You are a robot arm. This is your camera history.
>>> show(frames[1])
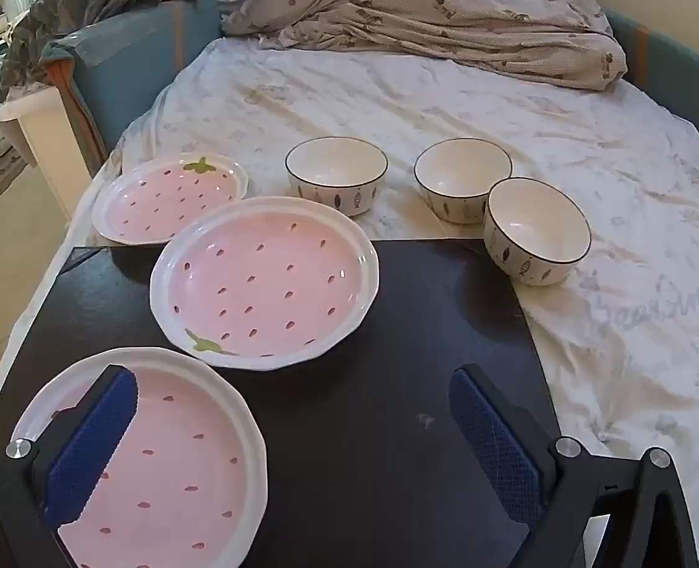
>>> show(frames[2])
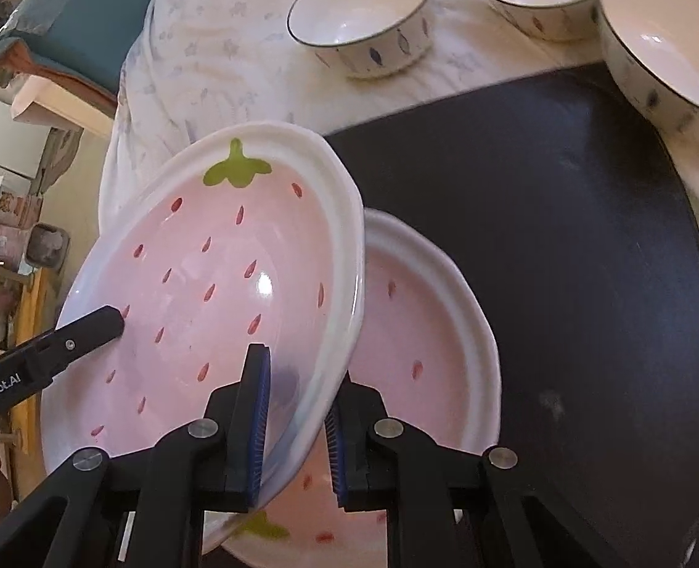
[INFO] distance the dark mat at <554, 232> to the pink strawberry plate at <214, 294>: 18 cm
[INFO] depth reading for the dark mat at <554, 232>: 18 cm
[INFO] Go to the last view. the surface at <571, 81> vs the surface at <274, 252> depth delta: 4 cm
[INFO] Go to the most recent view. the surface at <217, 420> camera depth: 8 cm
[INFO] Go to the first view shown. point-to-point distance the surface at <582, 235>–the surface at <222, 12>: 133 cm
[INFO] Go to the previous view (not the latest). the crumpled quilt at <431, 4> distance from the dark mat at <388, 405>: 102 cm
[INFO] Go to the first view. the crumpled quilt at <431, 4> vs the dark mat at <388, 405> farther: the crumpled quilt
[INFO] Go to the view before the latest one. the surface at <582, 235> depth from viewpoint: 33 cm
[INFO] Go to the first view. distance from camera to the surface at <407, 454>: 25 cm
